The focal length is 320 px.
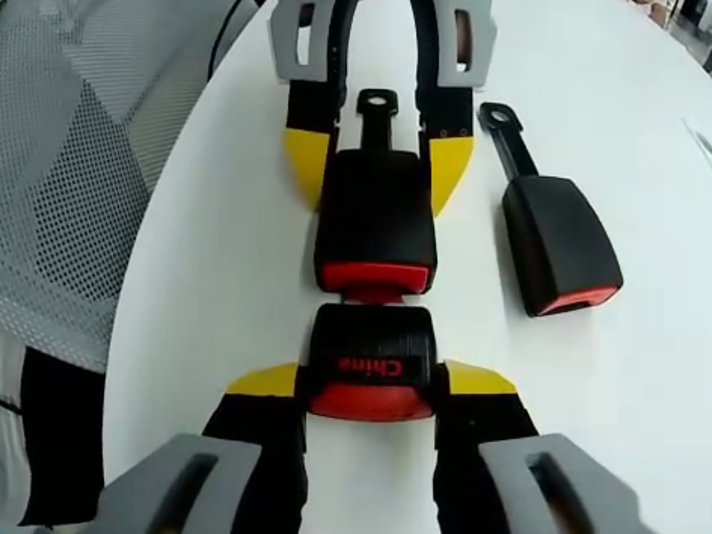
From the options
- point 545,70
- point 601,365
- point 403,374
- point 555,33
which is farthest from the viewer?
point 555,33

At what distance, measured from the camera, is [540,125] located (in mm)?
203

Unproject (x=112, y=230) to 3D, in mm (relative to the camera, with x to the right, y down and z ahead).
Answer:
(-158, -19, 162)

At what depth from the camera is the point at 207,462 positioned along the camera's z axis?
0.186ft

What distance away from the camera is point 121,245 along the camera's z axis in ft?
0.547

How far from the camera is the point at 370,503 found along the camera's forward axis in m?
0.110

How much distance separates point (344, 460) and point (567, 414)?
109mm

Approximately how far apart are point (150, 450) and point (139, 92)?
25.7 cm

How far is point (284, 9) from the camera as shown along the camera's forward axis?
0.092m

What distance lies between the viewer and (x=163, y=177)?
18.1 cm

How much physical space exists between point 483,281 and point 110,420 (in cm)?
21.0

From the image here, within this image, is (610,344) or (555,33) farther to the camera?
(555,33)

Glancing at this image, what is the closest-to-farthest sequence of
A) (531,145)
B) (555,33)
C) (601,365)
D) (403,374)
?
(403,374) → (601,365) → (531,145) → (555,33)

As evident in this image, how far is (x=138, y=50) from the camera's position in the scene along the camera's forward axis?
0.591ft

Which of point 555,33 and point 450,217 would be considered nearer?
point 450,217

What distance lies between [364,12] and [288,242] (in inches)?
11.89

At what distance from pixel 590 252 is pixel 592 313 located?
4.3cm

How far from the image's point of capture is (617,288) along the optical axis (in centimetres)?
11.7

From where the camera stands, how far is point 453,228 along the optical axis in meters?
0.164

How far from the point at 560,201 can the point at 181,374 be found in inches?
8.17

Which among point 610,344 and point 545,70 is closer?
point 610,344

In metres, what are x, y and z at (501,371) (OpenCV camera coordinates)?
(0.067, 0.050, 0.133)

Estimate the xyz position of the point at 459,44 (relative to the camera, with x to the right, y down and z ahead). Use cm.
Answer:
(4.4, -9.2, 10.6)
